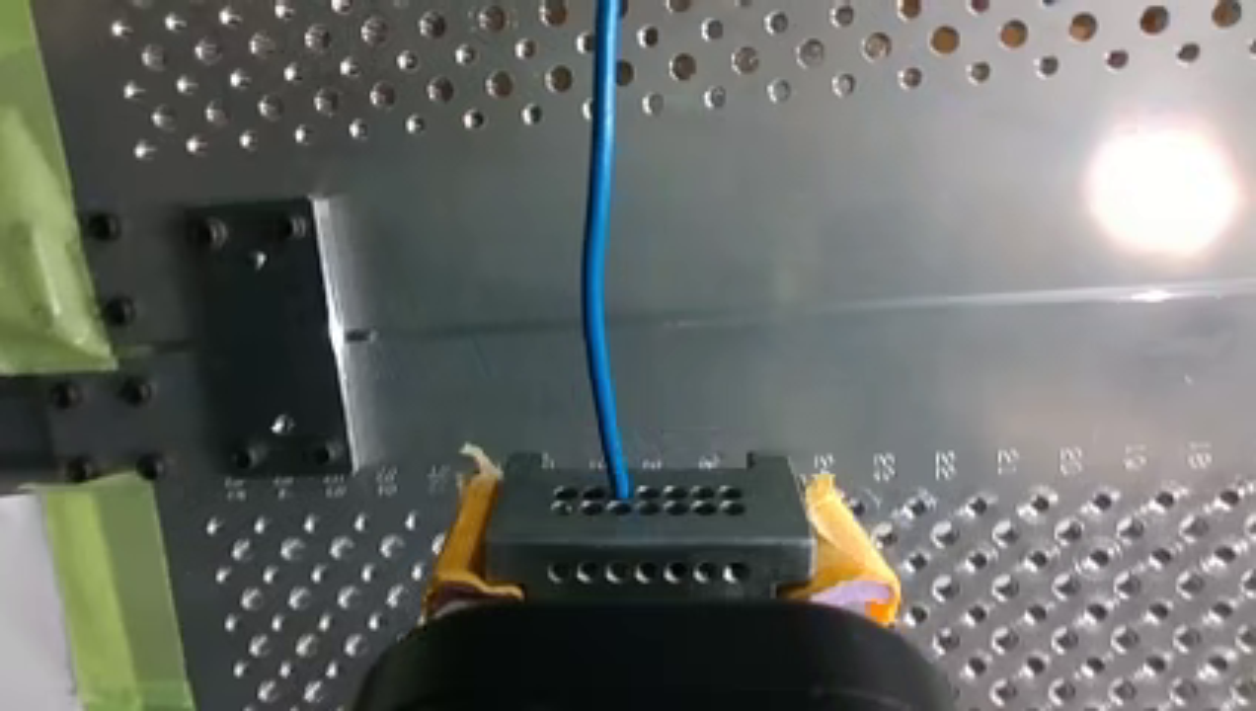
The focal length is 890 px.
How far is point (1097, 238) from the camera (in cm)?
28.0
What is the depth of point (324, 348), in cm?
31.8
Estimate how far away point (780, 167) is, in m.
0.288
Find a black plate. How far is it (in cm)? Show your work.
Pixel: (274, 348)
Opposite edges: (243, 203), (282, 473)
Size in the image = sqrt((282 - 243)**2 + (473 - 203)**2) = 273 px
True size ~ 9.7 cm
Distance = focal length * true size / size in the image = 890 * 9.7 / 273 = 31.6 cm
